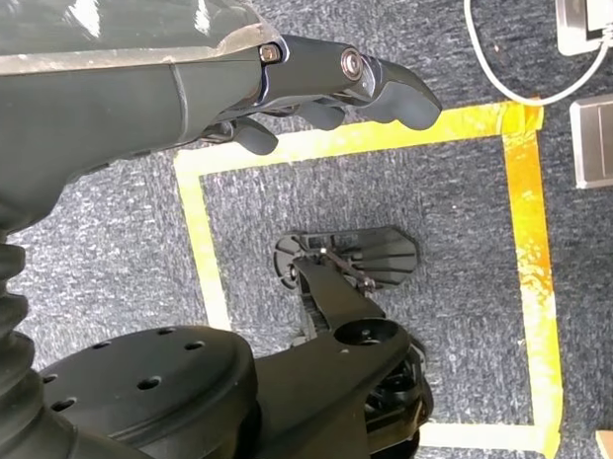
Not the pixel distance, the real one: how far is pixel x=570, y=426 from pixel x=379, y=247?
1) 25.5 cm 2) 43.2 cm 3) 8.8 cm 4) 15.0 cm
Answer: 2)
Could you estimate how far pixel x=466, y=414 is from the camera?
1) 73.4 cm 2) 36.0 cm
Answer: 1)
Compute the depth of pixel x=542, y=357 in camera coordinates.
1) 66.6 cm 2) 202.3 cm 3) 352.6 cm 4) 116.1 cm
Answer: 1)
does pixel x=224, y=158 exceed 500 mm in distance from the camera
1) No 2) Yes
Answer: 2)
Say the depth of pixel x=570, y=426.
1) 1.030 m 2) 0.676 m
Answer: 2)
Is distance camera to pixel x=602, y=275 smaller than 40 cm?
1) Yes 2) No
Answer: 2)
